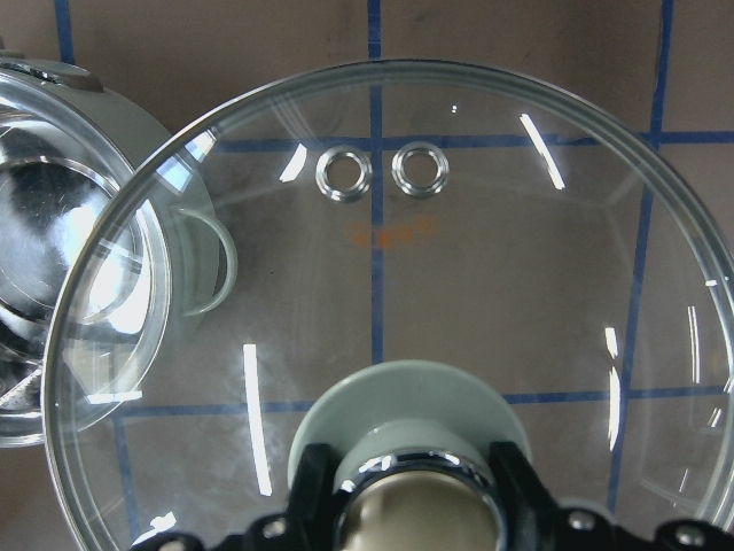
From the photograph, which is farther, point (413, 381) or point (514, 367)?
point (514, 367)

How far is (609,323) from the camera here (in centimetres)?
49.9

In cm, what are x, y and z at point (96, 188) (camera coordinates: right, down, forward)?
(-20.9, -6.3, 39.8)

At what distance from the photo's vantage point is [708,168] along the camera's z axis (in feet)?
1.483

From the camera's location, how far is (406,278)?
1.641ft

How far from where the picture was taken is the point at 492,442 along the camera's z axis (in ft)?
0.483

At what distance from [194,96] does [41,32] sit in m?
0.124

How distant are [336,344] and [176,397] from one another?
0.141 metres

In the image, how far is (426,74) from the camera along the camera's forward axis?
24.3cm

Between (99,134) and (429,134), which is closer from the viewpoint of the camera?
(99,134)

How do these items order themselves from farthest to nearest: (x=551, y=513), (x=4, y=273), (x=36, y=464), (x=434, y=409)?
(x=36, y=464) > (x=4, y=273) > (x=434, y=409) > (x=551, y=513)

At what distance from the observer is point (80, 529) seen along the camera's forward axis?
204 millimetres

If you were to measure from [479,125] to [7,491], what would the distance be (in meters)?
0.551

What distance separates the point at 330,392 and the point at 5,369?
14.10 inches

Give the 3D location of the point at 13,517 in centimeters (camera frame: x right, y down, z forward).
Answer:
(-34.7, 23.6, 50.6)

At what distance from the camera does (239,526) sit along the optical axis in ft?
1.203

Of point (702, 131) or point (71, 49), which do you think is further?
point (702, 131)

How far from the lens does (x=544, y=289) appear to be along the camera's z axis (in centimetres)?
48.3

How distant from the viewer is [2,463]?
0.492 meters

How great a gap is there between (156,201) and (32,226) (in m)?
0.159

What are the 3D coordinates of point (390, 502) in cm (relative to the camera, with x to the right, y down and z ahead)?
(0.4, 5.3, 12.3)

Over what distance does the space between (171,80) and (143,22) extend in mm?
47

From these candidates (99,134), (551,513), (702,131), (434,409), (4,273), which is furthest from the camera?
(702,131)
